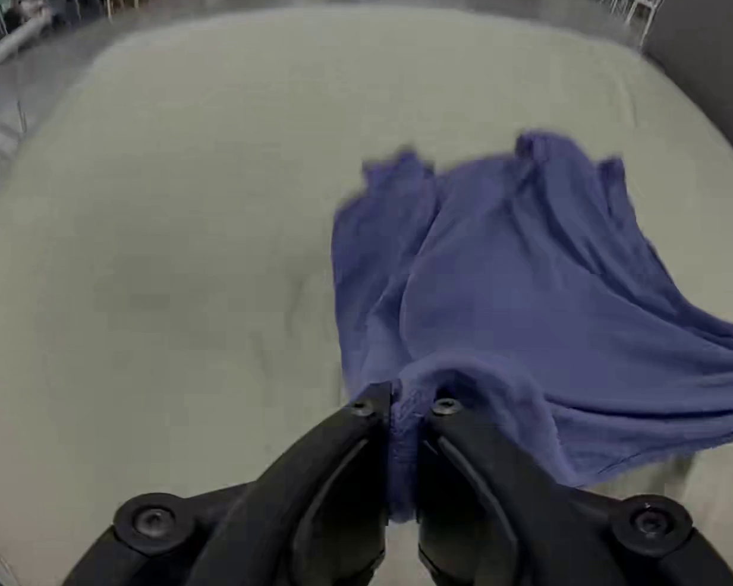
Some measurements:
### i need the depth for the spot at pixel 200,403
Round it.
30 centimetres

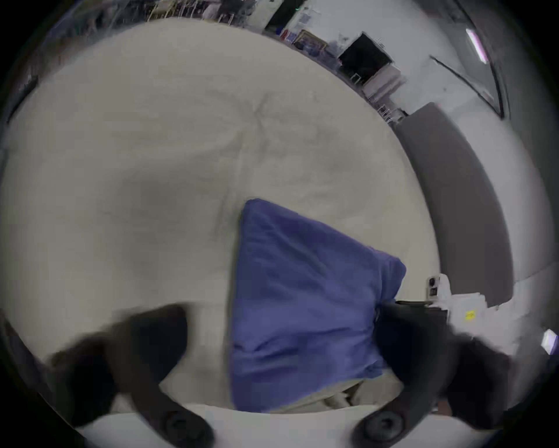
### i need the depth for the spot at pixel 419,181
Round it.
85 centimetres

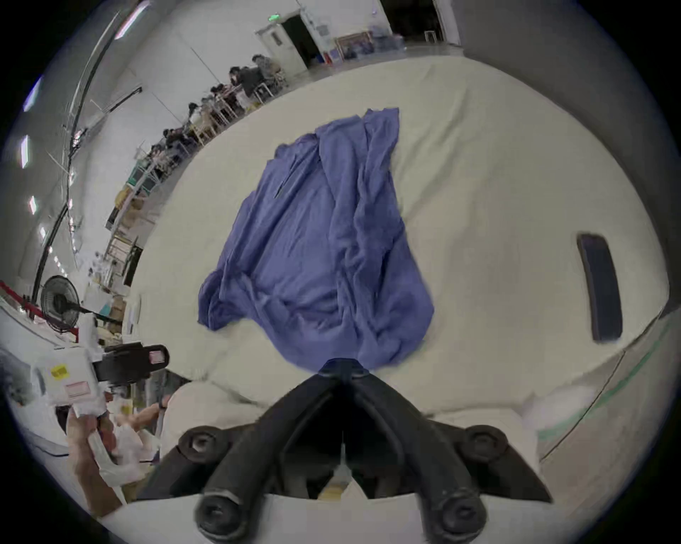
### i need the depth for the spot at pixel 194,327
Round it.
33 centimetres

